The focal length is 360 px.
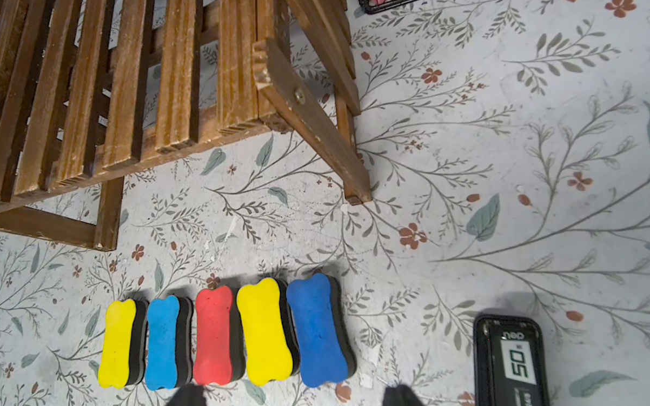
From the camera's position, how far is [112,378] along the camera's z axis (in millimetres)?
318

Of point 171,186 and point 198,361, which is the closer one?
point 198,361

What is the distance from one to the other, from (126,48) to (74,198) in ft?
0.993

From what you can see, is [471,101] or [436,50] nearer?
[471,101]

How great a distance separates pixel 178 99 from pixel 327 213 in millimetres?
156

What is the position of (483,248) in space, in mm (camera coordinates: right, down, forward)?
(109, 29, 263)

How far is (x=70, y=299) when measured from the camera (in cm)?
39.5

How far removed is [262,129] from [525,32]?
236 millimetres

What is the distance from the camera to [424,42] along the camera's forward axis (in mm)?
324

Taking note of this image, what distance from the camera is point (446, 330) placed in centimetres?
25.7

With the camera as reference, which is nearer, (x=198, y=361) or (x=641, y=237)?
(x=641, y=237)

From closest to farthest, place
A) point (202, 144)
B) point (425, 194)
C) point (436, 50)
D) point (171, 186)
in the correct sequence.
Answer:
1. point (202, 144)
2. point (425, 194)
3. point (436, 50)
4. point (171, 186)

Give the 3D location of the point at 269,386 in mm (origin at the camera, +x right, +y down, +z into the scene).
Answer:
(-45, 134, 287)

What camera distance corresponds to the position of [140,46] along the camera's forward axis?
220 millimetres

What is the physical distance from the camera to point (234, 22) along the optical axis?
0.638ft

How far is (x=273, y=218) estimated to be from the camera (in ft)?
1.080

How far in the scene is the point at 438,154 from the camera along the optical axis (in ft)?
0.958

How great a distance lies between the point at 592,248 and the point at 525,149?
0.073 metres

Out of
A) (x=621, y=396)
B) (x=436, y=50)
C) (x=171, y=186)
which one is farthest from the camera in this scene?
(x=171, y=186)

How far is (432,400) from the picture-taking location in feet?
0.812

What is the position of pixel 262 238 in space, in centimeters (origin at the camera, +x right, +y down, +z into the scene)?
(-5.9, 2.9, 32.8)

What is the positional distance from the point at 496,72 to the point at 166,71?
0.798 ft

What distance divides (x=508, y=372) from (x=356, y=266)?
119mm
